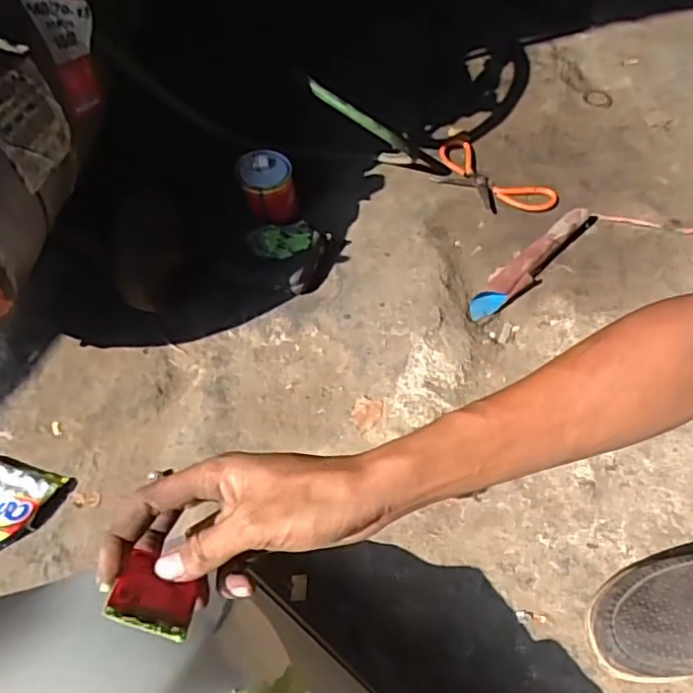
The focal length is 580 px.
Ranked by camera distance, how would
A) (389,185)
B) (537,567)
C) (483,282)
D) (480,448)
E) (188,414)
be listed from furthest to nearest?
(389,185), (483,282), (188,414), (537,567), (480,448)

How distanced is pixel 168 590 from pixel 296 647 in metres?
0.183

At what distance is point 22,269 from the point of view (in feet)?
1.898

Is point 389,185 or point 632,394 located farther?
point 389,185

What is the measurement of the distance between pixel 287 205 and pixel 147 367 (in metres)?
0.286

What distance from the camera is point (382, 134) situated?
821mm

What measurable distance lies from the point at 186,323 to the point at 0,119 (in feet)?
1.000

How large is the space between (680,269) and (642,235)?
8.4cm

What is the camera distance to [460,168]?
925 millimetres

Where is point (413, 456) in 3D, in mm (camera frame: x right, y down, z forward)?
(43, 67, 341)

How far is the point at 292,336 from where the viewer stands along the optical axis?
777 millimetres

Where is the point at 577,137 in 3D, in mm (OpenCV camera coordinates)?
(397, -345, 958)

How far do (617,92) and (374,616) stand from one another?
0.989 metres

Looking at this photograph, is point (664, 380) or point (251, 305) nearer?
point (664, 380)

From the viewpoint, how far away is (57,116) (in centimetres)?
60.6

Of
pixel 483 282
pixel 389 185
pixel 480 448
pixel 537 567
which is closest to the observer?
pixel 480 448

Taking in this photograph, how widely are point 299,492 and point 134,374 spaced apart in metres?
0.506

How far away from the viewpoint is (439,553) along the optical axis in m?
0.579

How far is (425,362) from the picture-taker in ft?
2.370

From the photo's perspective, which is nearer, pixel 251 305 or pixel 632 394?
pixel 632 394

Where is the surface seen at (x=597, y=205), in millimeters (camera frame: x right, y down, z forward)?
(395, -214, 868)

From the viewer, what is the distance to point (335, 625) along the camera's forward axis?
0.546 m

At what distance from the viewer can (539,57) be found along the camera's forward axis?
3.592ft
